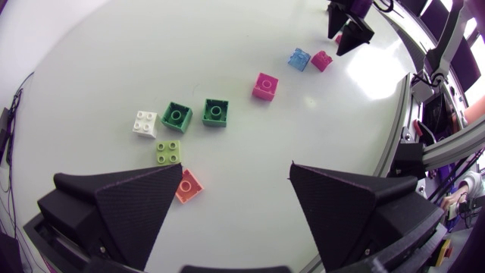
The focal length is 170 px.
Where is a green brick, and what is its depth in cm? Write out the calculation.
Position in the image: (214, 117)
Edges: (203, 112), (227, 114)
Size in the image = √((227 − 203)² + (114 − 112)²) = 24 px
Physical size ≈ 3.2 cm
Distance from the camera = focal length × physical size / size in the image = 170 × 3.2 / 24 = 22.7 cm
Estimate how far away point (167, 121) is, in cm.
22.4
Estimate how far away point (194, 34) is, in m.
0.303
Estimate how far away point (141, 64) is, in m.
0.270
